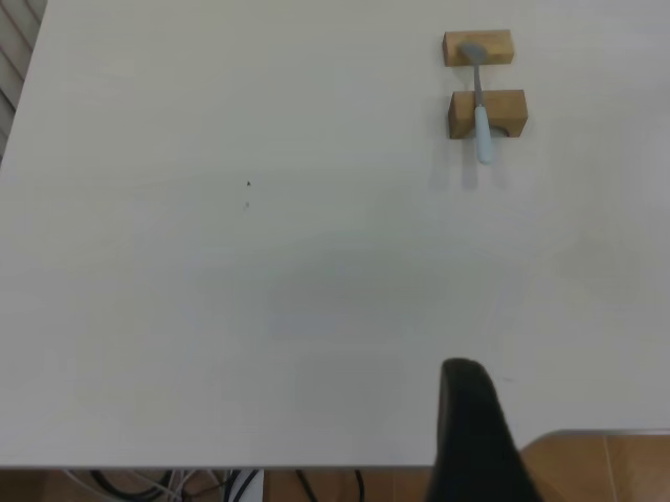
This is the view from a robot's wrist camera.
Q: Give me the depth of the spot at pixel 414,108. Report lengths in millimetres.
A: 582 millimetres
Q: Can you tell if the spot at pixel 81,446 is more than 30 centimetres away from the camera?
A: yep
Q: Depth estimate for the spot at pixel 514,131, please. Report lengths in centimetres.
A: 55.5 centimetres
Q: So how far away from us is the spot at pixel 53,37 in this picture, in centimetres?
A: 62.8 centimetres
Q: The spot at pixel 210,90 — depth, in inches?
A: 23.4 inches
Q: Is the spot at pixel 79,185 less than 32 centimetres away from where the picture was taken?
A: nope
